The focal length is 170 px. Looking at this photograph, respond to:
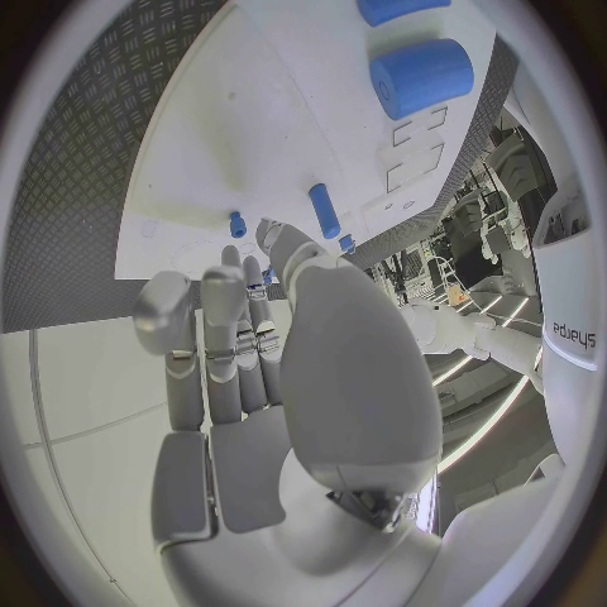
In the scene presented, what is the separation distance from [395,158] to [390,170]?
0.040 feet

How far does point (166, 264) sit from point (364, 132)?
23.0 cm

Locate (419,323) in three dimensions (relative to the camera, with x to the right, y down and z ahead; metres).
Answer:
(0.267, 0.036, 0.317)

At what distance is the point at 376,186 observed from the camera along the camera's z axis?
176 mm

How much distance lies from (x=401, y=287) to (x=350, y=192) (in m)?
0.751

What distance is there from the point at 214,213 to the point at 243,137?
0.066m

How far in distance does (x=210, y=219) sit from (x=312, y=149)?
0.102m

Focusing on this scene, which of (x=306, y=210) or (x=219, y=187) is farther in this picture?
(x=306, y=210)

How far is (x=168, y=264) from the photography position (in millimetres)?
167

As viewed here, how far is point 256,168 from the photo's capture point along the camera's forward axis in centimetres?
11.1

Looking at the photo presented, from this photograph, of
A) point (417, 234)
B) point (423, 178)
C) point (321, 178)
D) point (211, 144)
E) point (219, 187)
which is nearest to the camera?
point (211, 144)

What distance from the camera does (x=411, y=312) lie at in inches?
12.48

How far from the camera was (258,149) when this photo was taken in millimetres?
97

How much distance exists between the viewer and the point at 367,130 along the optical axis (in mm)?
103

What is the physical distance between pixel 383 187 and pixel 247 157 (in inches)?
6.60

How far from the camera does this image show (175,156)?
0.074 metres

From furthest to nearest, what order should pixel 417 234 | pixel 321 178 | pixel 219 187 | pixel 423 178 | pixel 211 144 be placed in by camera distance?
1. pixel 417 234
2. pixel 423 178
3. pixel 321 178
4. pixel 219 187
5. pixel 211 144

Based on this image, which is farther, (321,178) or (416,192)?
(416,192)

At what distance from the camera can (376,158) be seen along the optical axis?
0.133m

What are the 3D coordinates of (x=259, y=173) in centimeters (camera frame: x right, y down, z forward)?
(-2.9, -8.0, 11.6)

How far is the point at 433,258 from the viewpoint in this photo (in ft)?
7.067

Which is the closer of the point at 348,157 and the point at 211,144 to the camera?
the point at 211,144

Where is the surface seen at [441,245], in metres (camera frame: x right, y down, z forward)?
(2.240, -0.703, 2.022)
